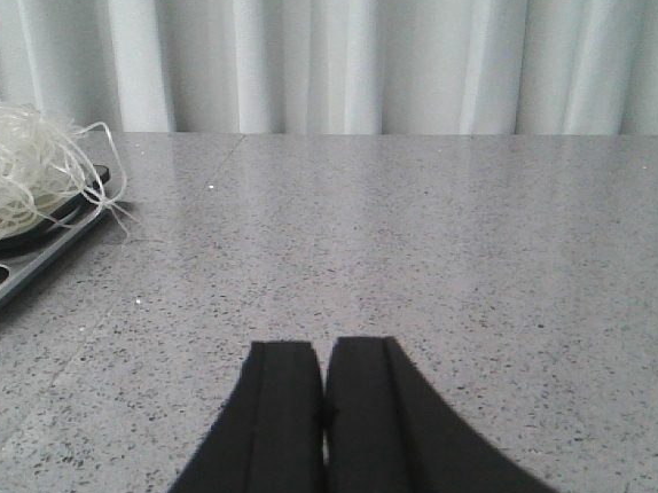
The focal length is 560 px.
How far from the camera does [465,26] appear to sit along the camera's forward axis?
657 mm

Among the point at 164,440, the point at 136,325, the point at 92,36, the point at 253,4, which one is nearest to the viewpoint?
the point at 164,440

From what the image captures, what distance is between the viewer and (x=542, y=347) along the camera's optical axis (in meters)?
0.30

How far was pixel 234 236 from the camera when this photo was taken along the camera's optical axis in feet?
1.37

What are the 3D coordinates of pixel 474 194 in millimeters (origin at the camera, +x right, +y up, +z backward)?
(128, 46, -503)

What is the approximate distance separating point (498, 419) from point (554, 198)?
0.956ft

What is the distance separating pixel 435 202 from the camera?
0.48 metres

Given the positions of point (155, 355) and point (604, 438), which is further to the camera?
point (155, 355)

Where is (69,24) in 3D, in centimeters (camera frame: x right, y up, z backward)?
(-31.7, 27.1, -67.6)

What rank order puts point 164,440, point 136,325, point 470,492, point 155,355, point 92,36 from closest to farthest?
point 470,492
point 164,440
point 155,355
point 136,325
point 92,36

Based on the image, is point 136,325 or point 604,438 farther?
point 136,325

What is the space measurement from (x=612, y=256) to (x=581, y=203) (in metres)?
0.10

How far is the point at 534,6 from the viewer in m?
0.65

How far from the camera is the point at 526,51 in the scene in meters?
0.67

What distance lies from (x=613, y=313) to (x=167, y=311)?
255mm

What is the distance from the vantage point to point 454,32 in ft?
2.17

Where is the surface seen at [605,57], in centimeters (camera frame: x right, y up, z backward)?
(31.6, 21.6, -65.6)

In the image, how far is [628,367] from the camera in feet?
0.94

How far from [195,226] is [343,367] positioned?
352 mm

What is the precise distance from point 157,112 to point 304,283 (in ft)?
1.46

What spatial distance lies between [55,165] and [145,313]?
127 mm

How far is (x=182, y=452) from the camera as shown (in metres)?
0.23

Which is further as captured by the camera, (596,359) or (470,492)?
(596,359)
